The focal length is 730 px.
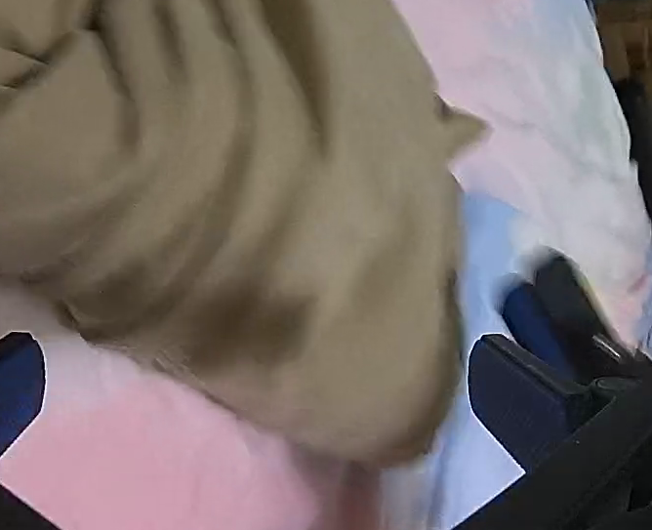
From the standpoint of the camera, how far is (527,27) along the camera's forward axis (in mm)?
589

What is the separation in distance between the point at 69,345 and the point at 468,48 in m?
0.367

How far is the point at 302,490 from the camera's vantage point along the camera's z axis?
270 millimetres

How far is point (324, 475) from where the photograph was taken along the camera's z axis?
0.282 m

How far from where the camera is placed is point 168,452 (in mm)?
212

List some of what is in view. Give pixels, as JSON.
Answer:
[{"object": "crumpled tan garment", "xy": [194, 96]}]

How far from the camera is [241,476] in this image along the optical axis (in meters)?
0.240

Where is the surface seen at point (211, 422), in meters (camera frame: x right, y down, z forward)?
(-0.036, 0.051, 0.228)

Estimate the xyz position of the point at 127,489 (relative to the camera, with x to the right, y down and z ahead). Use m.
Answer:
(-0.055, 0.065, 0.197)

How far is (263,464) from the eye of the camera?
0.820 feet

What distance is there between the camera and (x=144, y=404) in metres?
0.204

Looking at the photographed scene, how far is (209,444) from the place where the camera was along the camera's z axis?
227 mm
